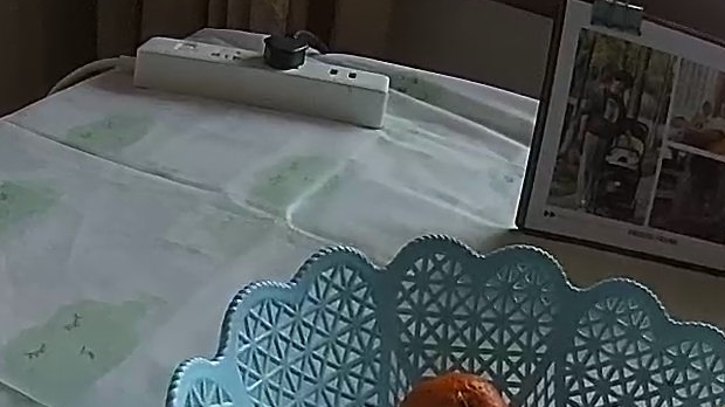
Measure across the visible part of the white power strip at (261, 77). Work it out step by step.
Actual span ~ 18.9 cm
Edge pixels: (135, 55), (386, 99)
Span in pixels = sqrt((386 - 135)**2 + (99 - 55)**2) = 255 px
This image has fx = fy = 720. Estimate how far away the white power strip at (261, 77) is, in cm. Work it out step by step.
Depth = focal length * actual span / span in pixels = 720 * 18.9 / 255 = 53.4 cm
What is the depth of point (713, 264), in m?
0.408
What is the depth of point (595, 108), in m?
0.386
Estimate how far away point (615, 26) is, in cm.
37.1
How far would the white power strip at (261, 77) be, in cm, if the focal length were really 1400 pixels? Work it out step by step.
Depth = focal length * actual span / span in pixels = 1400 * 18.9 / 255 = 103.8 cm
